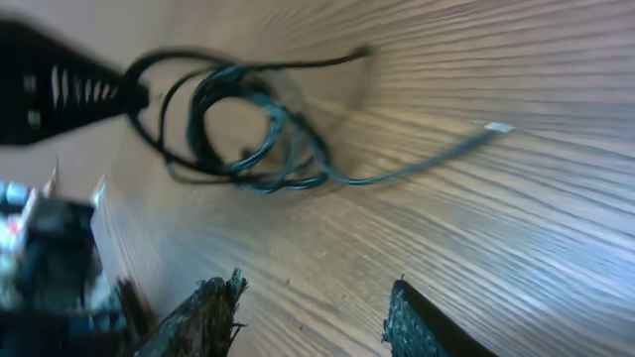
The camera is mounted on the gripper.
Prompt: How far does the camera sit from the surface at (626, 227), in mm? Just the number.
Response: 150

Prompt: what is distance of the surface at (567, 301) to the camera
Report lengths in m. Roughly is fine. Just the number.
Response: 0.16

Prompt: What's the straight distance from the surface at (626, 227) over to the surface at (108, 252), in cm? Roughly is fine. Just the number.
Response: 80

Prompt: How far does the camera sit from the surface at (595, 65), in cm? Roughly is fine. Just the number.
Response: 18

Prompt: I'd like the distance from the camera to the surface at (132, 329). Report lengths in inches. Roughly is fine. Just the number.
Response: 17

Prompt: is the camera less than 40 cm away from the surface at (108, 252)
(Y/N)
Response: N

